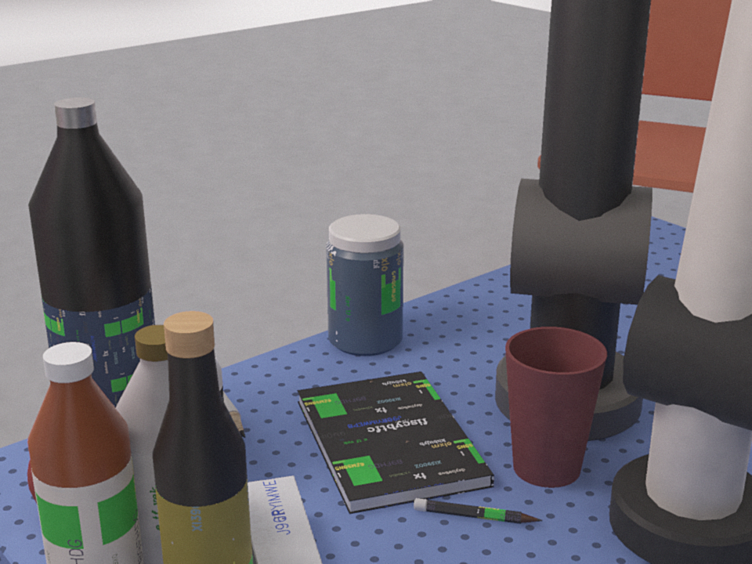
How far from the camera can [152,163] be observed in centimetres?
386.6

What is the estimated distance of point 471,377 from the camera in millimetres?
1068

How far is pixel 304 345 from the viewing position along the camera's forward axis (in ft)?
3.701

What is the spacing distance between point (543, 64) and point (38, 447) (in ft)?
15.703

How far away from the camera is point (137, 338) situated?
0.734m

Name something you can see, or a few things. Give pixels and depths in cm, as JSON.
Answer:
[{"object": "jar", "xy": [365, 284], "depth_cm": 106.7}, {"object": "bottle", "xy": [92, 248], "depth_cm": 82.9}]

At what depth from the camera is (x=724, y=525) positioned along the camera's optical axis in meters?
0.797

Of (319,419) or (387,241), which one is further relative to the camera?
(387,241)

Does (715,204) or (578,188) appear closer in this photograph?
(715,204)

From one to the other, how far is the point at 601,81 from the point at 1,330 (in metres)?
2.146

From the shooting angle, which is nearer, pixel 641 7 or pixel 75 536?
pixel 75 536

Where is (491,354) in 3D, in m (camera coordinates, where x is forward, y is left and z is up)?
(1.110, -0.118, -0.074)

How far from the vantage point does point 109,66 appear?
5.212 metres

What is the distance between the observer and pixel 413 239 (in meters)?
3.213

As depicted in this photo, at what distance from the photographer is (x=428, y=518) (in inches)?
33.94

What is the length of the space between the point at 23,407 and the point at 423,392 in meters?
1.565

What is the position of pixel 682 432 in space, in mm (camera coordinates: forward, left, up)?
(781, -221, -109)

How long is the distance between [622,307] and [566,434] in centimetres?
37.2
